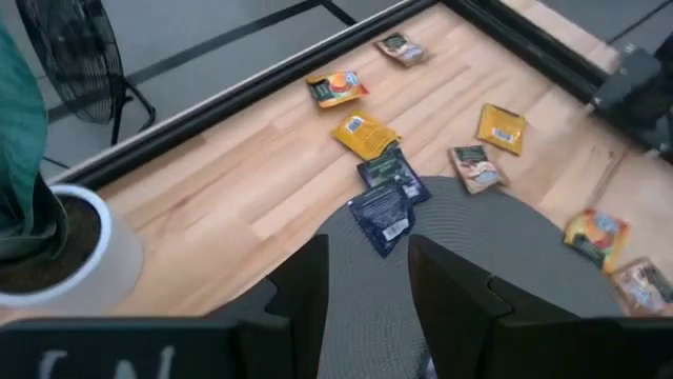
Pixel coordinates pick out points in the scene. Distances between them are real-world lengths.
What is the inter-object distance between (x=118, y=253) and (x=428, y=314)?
0.283 metres

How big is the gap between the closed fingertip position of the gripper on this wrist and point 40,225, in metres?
0.228

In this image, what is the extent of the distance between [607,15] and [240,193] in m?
2.628

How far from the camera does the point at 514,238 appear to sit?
1.316ft

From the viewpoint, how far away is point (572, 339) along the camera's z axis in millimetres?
42

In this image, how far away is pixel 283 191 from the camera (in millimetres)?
389

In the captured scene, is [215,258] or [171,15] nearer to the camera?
[215,258]

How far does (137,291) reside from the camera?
31.7 centimetres

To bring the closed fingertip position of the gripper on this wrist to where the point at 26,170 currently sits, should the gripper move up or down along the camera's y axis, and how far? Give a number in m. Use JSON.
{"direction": "up", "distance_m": 0.032}

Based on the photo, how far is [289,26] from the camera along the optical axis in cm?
182.6

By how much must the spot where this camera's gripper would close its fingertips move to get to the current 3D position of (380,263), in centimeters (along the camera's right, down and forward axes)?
(3.4, 5.6, 25.4)

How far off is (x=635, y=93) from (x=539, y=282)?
33.6 cm

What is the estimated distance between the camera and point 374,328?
331 mm

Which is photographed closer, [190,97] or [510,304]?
[510,304]

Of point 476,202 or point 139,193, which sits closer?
point 139,193

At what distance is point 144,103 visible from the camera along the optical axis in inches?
55.34

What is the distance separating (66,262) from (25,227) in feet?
0.185

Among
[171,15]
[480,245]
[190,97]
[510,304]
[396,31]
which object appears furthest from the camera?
[171,15]

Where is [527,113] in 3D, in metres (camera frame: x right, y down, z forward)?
(0.284, -0.120, 0.510)

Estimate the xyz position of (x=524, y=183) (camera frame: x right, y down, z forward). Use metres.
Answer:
(0.243, -0.012, 0.444)

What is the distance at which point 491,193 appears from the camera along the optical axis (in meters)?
0.427

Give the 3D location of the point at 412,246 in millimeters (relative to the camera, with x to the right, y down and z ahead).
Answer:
(22, 16, 102)

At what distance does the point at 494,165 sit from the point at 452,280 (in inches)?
16.37

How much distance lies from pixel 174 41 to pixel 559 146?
1.743 metres

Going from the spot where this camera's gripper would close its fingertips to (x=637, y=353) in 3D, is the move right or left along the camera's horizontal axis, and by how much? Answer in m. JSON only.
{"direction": "right", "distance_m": 0.022}

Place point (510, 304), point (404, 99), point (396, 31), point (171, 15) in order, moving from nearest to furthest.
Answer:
point (510, 304) < point (404, 99) < point (396, 31) < point (171, 15)

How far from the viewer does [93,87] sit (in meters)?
1.143
